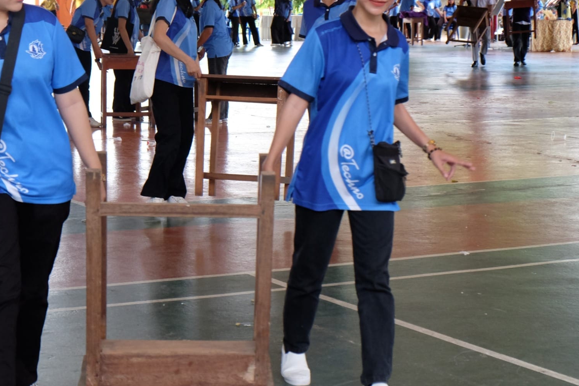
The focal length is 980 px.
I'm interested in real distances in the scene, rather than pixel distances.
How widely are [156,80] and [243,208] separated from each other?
3.83m

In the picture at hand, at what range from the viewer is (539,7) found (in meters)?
33.1

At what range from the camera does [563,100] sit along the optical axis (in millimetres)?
15910

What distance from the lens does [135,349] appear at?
12.1ft

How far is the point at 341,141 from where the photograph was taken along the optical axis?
364cm

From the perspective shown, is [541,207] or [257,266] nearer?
[257,266]

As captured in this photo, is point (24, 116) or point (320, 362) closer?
point (24, 116)

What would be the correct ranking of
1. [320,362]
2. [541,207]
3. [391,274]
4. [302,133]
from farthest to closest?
[302,133] > [541,207] > [391,274] > [320,362]

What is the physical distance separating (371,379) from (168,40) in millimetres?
3879

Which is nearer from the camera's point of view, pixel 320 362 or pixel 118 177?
pixel 320 362

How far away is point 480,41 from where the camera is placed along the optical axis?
23.9 m

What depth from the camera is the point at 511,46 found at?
32.1 meters

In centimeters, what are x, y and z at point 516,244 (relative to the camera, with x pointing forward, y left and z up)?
(655, -150, -34)

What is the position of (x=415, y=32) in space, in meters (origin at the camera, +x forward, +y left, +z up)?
(40.75, -5.24, 6.68)

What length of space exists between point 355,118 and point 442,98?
1319cm

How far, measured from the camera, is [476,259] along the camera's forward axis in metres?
6.12

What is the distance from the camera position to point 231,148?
35.6 feet

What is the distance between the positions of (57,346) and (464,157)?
658cm

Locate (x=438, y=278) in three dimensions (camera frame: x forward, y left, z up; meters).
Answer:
(5.65, -0.86, -0.49)

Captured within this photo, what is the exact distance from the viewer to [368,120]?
144 inches

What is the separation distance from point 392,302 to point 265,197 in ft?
2.16

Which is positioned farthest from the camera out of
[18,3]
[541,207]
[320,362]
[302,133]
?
[302,133]

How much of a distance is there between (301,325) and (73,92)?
127 cm
